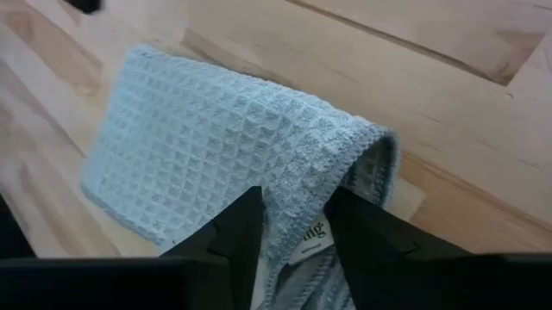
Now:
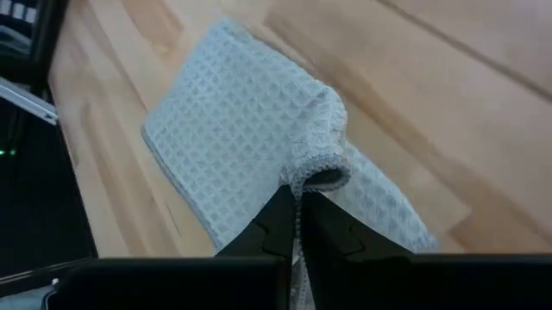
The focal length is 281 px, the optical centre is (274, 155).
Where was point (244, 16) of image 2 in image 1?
[160, 40]
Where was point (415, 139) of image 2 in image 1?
hidden
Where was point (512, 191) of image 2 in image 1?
[459, 169]
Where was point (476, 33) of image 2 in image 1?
[388, 16]
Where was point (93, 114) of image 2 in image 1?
[32, 173]
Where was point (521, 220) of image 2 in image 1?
[473, 195]
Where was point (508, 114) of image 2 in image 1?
[437, 92]
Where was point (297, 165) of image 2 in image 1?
moved
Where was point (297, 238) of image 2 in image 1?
on the gripper
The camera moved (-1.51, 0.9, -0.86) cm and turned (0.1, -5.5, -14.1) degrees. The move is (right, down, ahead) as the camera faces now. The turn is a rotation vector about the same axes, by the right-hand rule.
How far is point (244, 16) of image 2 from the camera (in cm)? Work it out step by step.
In image 1: (160, 40)
Lens distortion: small
Corrected for the turn = (160, 40) rotated by (-0.1, 5.5, 14.1) degrees = (220, 23)
Disparity in x = 220 - 244 = -24 px
Pixels from centre = 220 - 274 = -54 px
Depth = (focal length * move right - pixels from centre * move ahead) / disparity = (281 * (-1.51) - (-54) * (-0.86)) / (-24) = (-424.31 - 46.44) / (-24) = -470.75 / (-24) = 19.6 cm
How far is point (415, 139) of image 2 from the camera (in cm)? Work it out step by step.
In image 1: hidden, so can't triangulate
Depth by eye: about 12.2 cm
